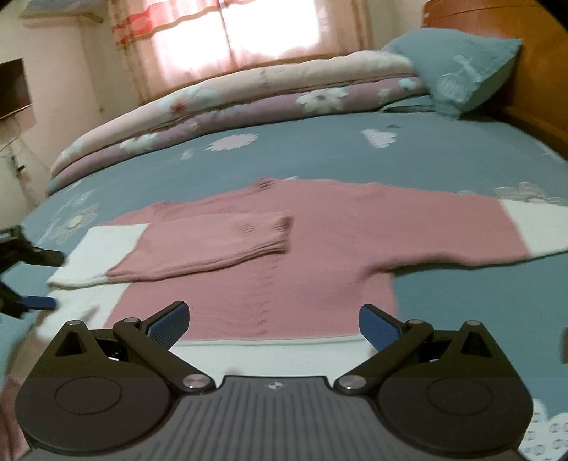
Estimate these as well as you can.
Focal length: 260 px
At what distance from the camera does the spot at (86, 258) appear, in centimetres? Roughly 34.3 cm.
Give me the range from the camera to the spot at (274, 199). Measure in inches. The camera is 14.1 in from the spot at (274, 199).
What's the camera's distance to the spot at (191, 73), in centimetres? Maybe 192.5 cm.
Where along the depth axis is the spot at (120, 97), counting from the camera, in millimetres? Its depth is about 2015 mm.
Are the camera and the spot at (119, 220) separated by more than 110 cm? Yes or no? no
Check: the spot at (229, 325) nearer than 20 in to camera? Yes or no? yes
